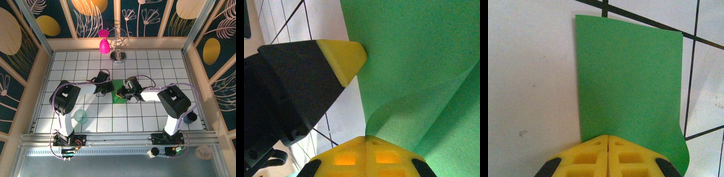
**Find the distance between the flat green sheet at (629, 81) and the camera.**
10.0 cm

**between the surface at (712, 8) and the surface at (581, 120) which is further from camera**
The surface at (712, 8)

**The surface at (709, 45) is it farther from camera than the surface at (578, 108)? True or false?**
True

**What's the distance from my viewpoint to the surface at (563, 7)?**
7.2 cm

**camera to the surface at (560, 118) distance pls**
7.7 cm

